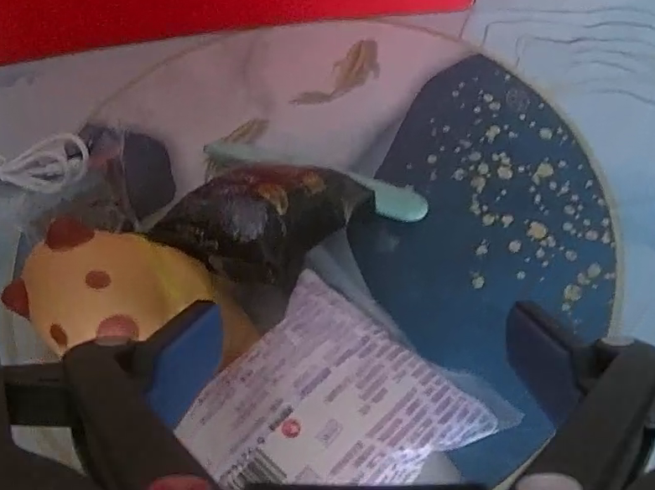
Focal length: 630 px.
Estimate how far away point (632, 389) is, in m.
0.077
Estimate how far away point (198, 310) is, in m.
0.117
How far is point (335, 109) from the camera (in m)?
0.271
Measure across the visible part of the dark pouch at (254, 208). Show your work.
Physical size ~ 4.0 cm
Edge pixels: (222, 173), (304, 261)
Size in pixels = sqrt((304 - 222)**2 + (261 - 173)**2) = 120 px
